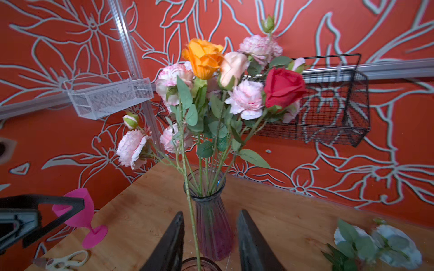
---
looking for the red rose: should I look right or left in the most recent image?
right
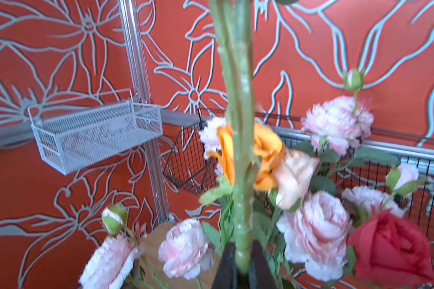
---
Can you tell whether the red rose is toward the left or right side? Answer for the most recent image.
right
